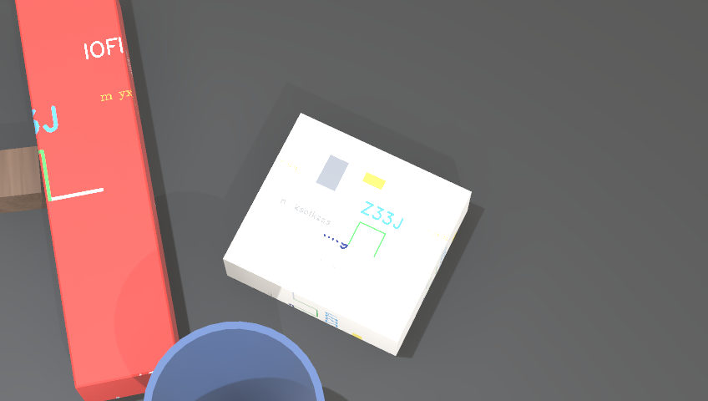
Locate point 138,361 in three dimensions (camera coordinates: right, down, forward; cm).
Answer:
(-9.2, 6.8, 72.3)

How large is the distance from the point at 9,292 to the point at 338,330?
0.491 feet

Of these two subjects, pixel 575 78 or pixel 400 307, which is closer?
pixel 400 307

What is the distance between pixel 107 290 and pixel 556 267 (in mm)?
203

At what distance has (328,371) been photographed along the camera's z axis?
0.759m

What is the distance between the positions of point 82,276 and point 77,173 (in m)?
0.047

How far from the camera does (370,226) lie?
2.459ft

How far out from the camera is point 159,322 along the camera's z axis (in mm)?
728

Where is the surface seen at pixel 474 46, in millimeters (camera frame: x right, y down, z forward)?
(57, -73, 807)

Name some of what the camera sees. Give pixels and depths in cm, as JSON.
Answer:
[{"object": "box", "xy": [347, 233], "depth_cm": 74.8}]

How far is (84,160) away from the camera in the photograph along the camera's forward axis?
75.0cm

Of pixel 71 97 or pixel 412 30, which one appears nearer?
pixel 71 97

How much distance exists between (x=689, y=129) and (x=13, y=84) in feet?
1.041

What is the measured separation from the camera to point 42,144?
0.753 m

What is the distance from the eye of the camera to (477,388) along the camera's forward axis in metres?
0.757

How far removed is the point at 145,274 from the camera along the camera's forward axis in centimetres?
73.5

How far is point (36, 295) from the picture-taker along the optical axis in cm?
76.9

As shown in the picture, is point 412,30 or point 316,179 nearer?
point 316,179
